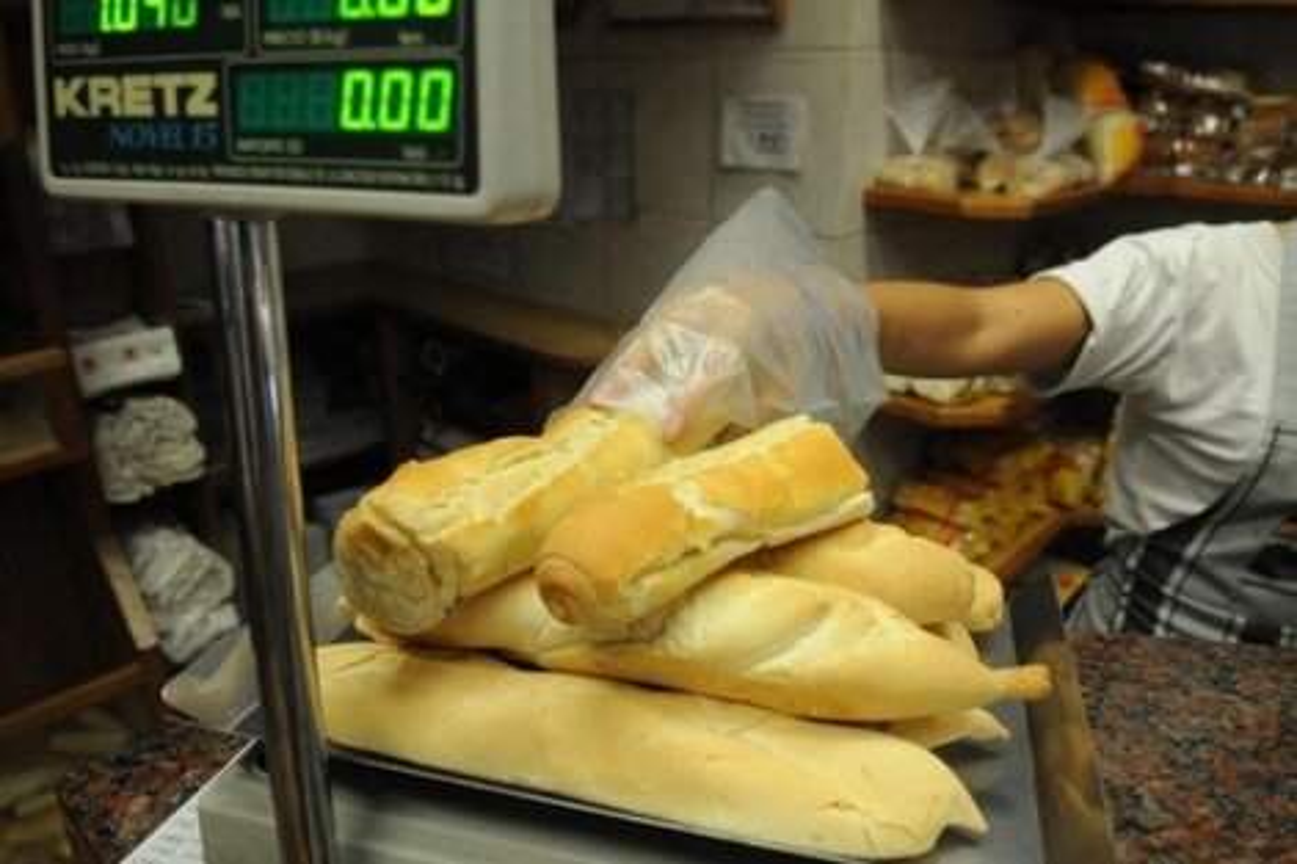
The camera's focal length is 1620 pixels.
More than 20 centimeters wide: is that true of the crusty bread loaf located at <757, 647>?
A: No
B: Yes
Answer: A: No
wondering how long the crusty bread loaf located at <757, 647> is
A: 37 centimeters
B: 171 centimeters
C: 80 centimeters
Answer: A: 37 centimeters
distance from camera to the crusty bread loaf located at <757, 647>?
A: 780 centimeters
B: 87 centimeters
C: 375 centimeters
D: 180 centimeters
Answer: B: 87 centimeters
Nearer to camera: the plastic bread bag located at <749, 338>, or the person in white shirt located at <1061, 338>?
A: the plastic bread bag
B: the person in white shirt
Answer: A: the plastic bread bag
